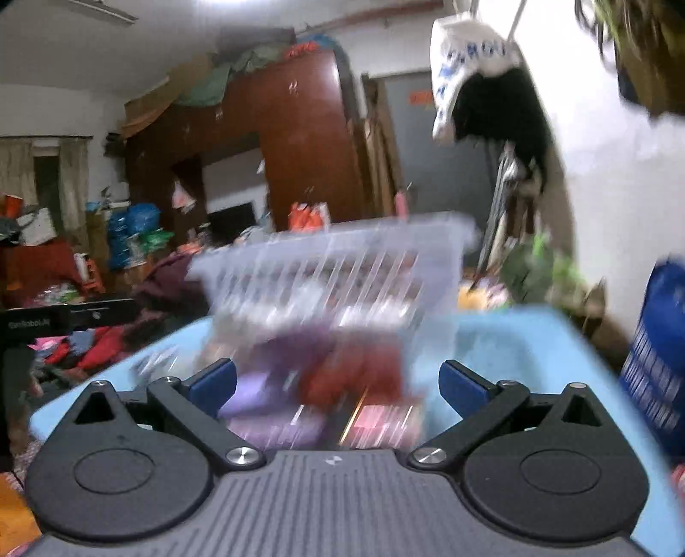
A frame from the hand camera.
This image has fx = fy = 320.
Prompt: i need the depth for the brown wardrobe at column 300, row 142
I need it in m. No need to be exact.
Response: 2.5 m

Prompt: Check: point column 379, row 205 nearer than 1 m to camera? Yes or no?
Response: No

